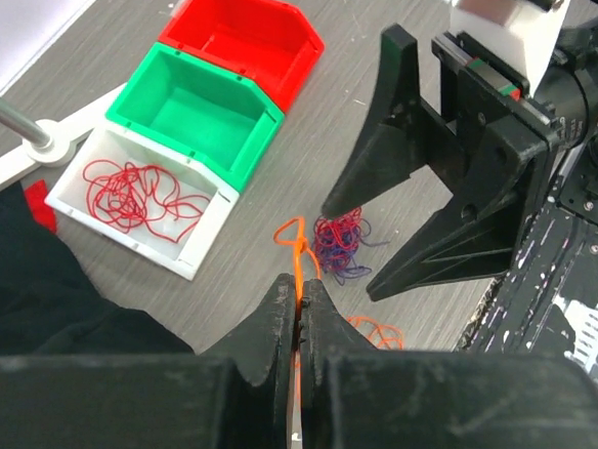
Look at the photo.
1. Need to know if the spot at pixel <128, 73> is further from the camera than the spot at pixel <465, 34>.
Yep.
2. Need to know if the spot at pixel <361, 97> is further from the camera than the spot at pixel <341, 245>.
Yep.
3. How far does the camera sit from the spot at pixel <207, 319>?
Roughly 53.2 cm.
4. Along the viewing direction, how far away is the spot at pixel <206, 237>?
I'd say 52.5 cm.
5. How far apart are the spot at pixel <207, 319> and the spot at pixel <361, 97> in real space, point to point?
roughly 36.1 cm
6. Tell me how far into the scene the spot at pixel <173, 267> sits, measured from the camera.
Somewhere near 50.0 cm.
